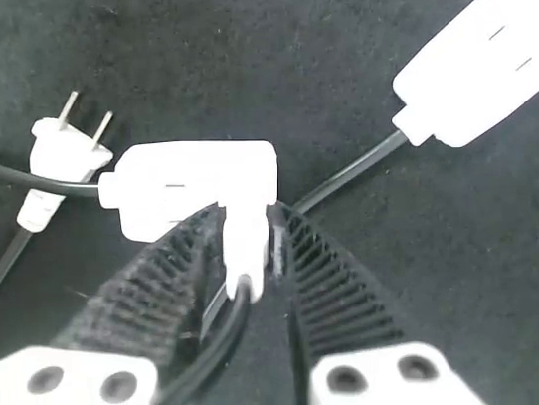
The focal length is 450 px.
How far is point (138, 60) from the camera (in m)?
0.148
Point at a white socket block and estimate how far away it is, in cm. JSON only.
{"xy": [189, 183], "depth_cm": 13.3}
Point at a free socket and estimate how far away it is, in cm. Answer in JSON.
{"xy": [496, 53], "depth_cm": 12.6}
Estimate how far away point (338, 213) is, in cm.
15.7
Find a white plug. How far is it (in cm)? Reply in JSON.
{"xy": [248, 239], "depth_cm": 11.2}
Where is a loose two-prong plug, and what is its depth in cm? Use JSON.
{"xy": [64, 145], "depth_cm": 14.7}
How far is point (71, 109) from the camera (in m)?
0.152
